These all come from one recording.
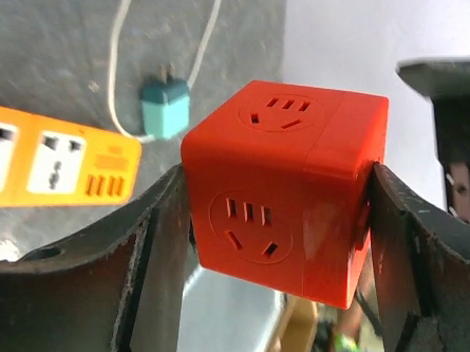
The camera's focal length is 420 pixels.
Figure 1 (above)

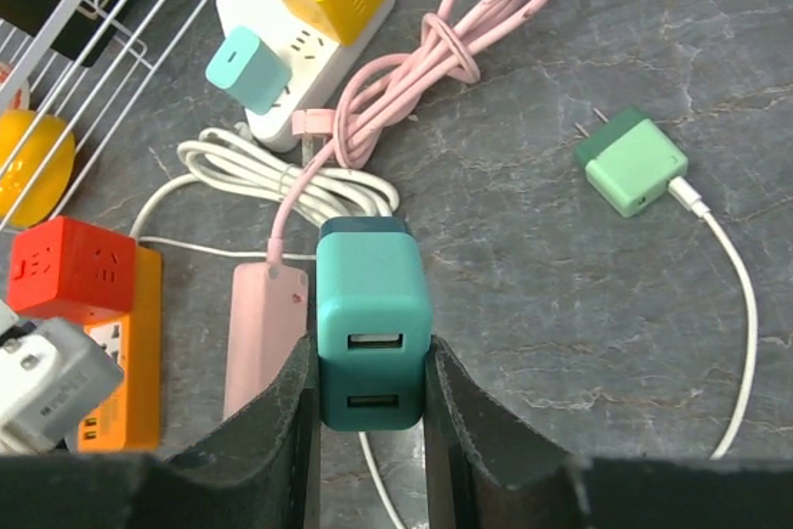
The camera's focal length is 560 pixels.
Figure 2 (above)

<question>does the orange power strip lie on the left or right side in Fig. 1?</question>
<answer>left</answer>
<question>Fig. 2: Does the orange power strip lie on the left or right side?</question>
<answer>left</answer>
